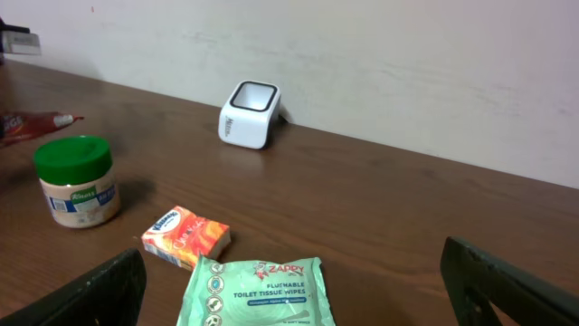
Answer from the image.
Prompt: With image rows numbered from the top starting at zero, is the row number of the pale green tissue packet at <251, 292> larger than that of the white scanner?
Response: Yes.

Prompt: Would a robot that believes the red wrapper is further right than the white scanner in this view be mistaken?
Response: Yes.

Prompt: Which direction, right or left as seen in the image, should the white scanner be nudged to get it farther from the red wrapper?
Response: Right.

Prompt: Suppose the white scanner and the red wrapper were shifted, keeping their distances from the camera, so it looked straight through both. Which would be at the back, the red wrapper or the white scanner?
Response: The white scanner.

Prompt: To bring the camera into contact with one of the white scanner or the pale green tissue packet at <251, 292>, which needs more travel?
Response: The white scanner.

